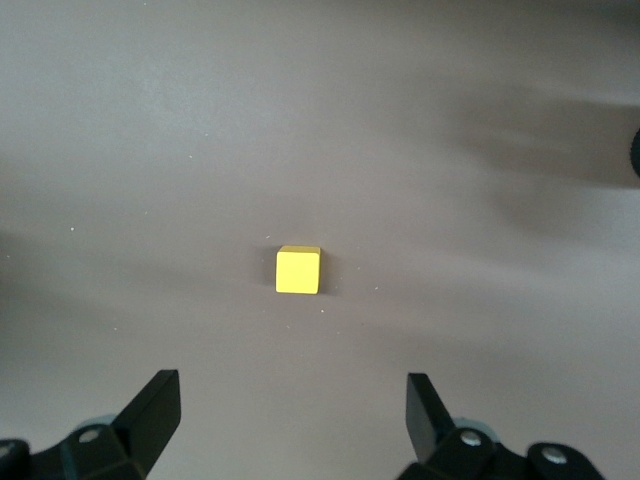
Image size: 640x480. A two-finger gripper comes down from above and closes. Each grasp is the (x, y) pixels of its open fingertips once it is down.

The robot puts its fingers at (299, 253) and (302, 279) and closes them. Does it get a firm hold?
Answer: No

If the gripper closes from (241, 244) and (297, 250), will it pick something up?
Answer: No

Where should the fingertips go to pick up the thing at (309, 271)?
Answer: [[272, 265], [328, 269]]

